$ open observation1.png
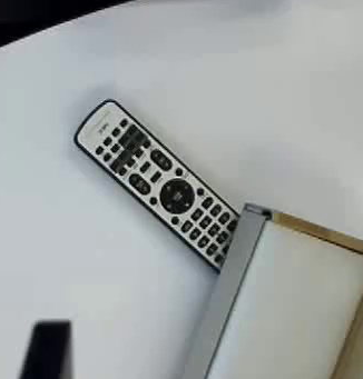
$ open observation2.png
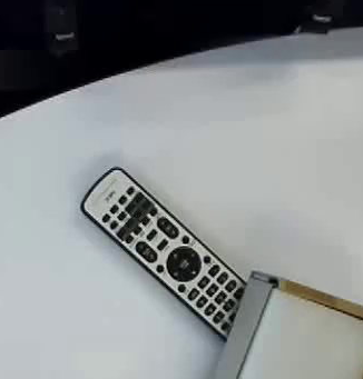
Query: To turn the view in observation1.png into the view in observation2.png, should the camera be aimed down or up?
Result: up
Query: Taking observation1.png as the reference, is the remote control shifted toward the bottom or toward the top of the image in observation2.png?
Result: toward the bottom
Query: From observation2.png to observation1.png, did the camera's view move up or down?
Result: down
